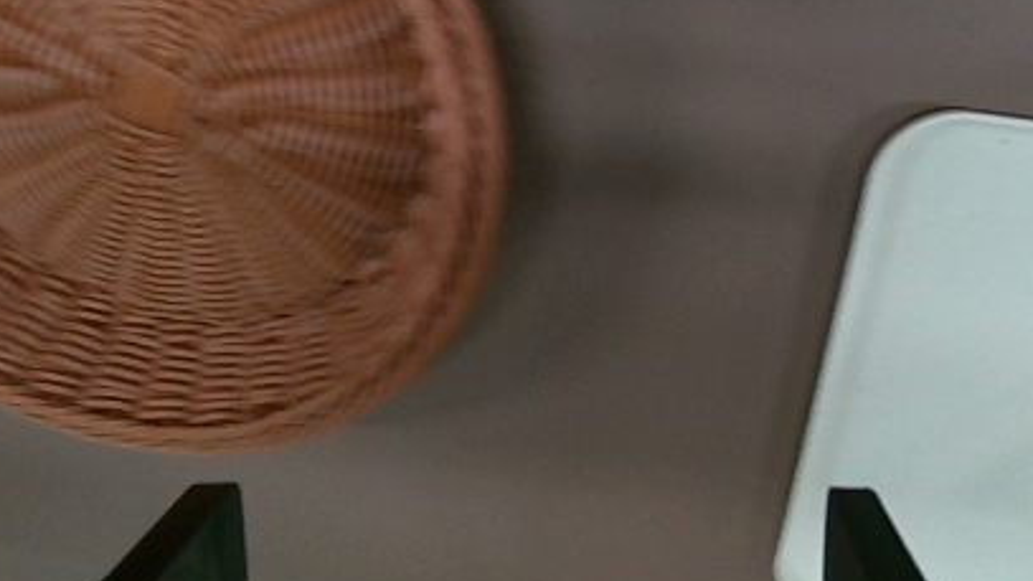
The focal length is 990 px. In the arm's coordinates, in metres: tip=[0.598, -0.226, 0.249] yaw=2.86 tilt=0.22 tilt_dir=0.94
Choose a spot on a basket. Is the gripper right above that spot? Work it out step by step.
Basket: at (128, 67)
Spot straight below the gripper: (629, 87)
Offset right in the picture ≈ -0.202 m
Offset up in the picture ≈ 0.010 m
Picture right, in the arm's axes = (cos(yaw), sin(yaw)) = (cos(2.86), sin(2.86)) = (-0.961, 0.278)
Picture up, in the arm's axes = (-sin(yaw), cos(yaw)) = (-0.278, -0.961)
Move = offset right * picture right + offset up * picture up = -0.202 * (-0.961, 0.278) + 0.010 * (-0.278, -0.961) = (0.191, -0.066) m
Target = tip + move = (0.598, -0.226) + (0.191, -0.066) = (0.789, -0.292) m
Distance to move = sqrt(0.191^2 + (-0.066)^2) = 0.202 m
Lined up (within 0.02 m)? 0.202 >= 0.02, so no
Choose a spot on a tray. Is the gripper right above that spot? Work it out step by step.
Tray: at (991, 348)
Spot straight below the gripper: (629, 87)
Offset right in the picture ≈ 0.158 m
Offset up in the picture ≈ -0.118 m
Picture right, in the arm's axes = (cos(yaw), sin(yaw)) = (cos(2.86), sin(2.86)) = (-0.961, 0.278)
Picture up, in the arm's axes = (-sin(yaw), cos(yaw)) = (-0.278, -0.961)
Move = offset right * picture right + offset up * picture up = 0.158 * (-0.961, 0.278) + (-0.118) * (-0.278, -0.961) = (-0.119, 0.157) m
Target = tip + move = (0.598, -0.226) + (-0.119, 0.157) = (0.479, -0.069) m
Distance to move = sqrt((-0.119)^2 + 0.157^2) = 0.197 m
Lined up (within 0.02 m)? 0.197 >= 0.02, so no
